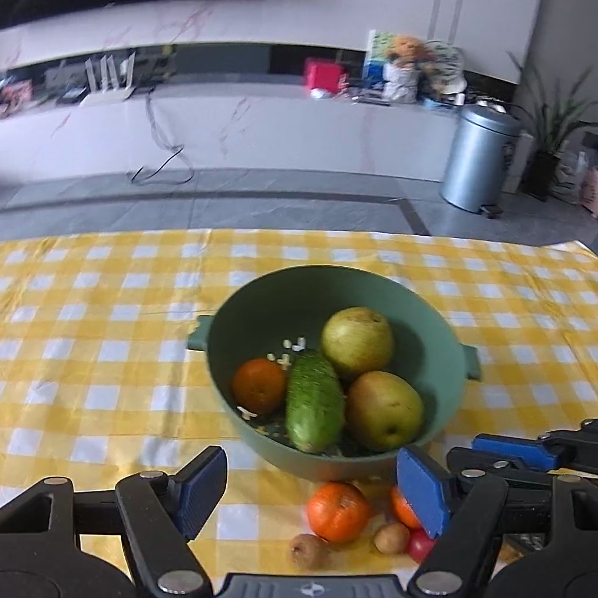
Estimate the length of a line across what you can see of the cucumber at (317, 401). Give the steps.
Real size: about 3.8 cm
Edge pixels: (286, 400), (345, 403)
Apparent size = sqrt((345 - 286)^2 + (403 - 400)^2) = 59 px
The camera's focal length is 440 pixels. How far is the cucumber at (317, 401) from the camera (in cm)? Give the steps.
Distance from the camera = focal length * real size / apparent size = 440 * 3.8 / 59 = 28.3 cm
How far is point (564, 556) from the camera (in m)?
0.060
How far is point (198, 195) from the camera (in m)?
1.417
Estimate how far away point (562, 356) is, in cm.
45.2
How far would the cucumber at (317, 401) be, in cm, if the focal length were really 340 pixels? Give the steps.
Distance from the camera = focal length * real size / apparent size = 340 * 3.8 / 59 = 21.9 cm
